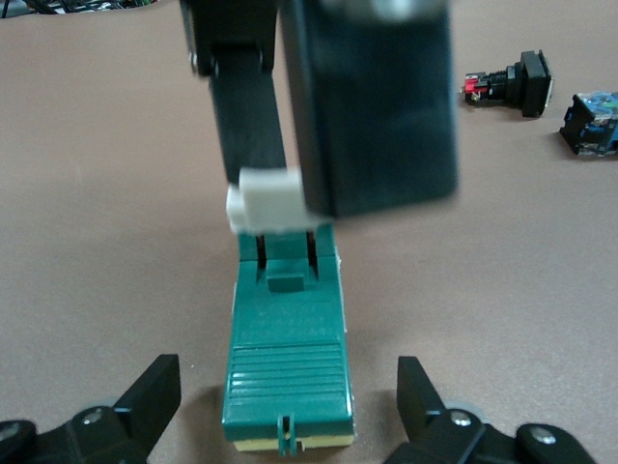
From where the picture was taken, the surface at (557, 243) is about twenty centimetres away.
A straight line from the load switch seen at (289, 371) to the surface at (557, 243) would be sixteen centimetres long.
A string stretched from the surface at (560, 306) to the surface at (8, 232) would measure thirty-one centimetres.
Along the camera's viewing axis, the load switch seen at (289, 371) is thirteen centimetres out.
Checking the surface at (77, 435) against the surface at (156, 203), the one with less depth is the surface at (77, 435).
